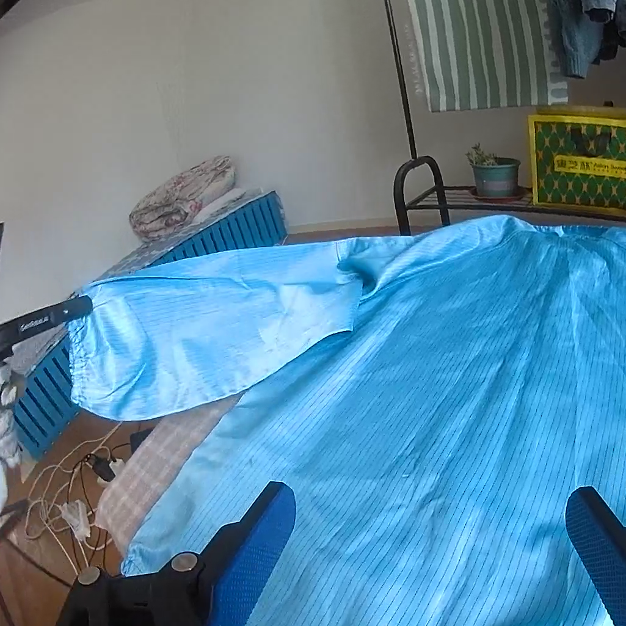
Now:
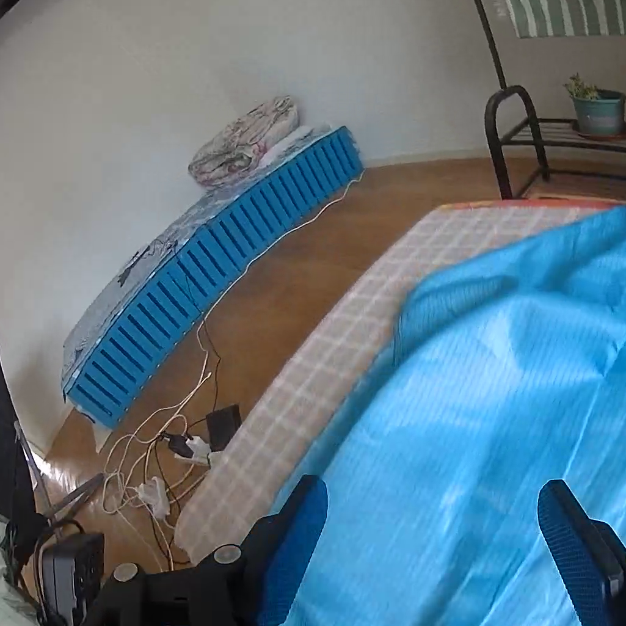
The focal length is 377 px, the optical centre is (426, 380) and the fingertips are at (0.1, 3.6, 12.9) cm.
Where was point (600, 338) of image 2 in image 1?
[447, 323]
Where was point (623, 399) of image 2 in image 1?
[463, 358]
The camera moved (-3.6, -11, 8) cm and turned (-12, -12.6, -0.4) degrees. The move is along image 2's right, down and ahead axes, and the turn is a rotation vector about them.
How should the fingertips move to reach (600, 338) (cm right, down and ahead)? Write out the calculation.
In image 1: (447, 323)
Lens distortion: large, but it mostly cancels out here
Corrected for the turn = (447, 323) rotated by (12, 12.6, 0.4) degrees = (537, 234)
Parallax in y = 234 - 338 = -104 px
Pixels from centre = 234 - 380 = -146 px
Depth = (focal length × move down - pixels from centre × move ahead) / parallax = (377 × (-11) - (-146) × 8) / (-104) = (-4147 - (-1168)) / (-104) = -2979 / (-104) = 28.6 cm
Right of the camera ≈ 14.3 cm
Down from the camera ≈ -3.5 cm
From the fingertips = (right, down, depth) - fingertips = (14.3, -3.5, 28.6) - (0.1, 3.6, 12.9) = (14.2, -7.1, 15.7) cm
If I closed now, would that point be between the fingertips? no
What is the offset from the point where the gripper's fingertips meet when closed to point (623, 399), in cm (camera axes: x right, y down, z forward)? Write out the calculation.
In image 1: (463, 358)
Lens distortion: large, but it mostly cancels out here
Corrected for the turn = (463, 358) rotated by (12, 12.6, 0.4) degrees = (554, 274)
Parallax in y = 274 - 399 = -125 px
Pixels from centre = 274 - 380 = -106 px
Depth = (focal length × move down - pixels from centre × move ahead) / parallax = (377 × (-11) - (-106) × 8) / (-125) = (-4147 - (-848)) / (-125) = -3299 / (-125) = 26.4 cm
Right of the camera ≈ 15.3 cm
Down from the camera ≈ 1.4 cm
From the fingertips = (right, down, depth) - fingertips = (15.3, 1.4, 26.4) - (0.1, 3.6, 12.9) = (15.2, -2.2, 13.5) cm
If I closed now, would that point be between the fingertips? no
